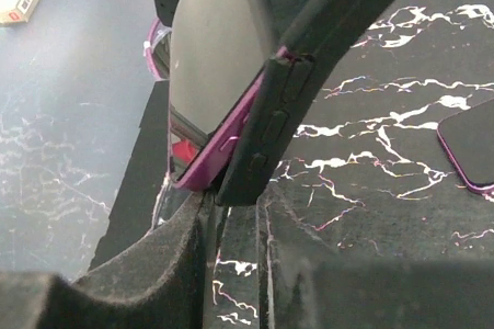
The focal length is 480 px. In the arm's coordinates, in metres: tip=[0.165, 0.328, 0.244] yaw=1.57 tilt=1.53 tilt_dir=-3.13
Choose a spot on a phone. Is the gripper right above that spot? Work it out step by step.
Phone: at (225, 142)
Going straight down, the gripper lands at: (236, 191)
Gap right in the image ≈ 0.015 m, ignoring height (the point only appears left of the landing spot because of the viewpoint)
Gap up in the image ≈ -0.015 m, ignoring height (the point only appears above the landing spot because of the viewpoint)
Image right, in the arm's axes = (cos(yaw), sin(yaw)) = (cos(1.57), sin(1.57)) = (0.001, 1.000)
Image up, in the arm's axes = (-sin(yaw), cos(yaw)) = (-1.000, 0.001)
Move = gap right × image right + gap up × image up = 0.015 × (0.001, 1.000) + (-0.015) × (-1.000, 0.001) = (0.015, 0.015) m
Goal = tip + move = (0.165, 0.328) + (0.015, 0.015) = (0.180, 0.343) m
Length of the move = √(0.015² + 0.015²) = 0.021 m
Lined up (within 0.02 m)? 0.021 ≥ 0.02, so no
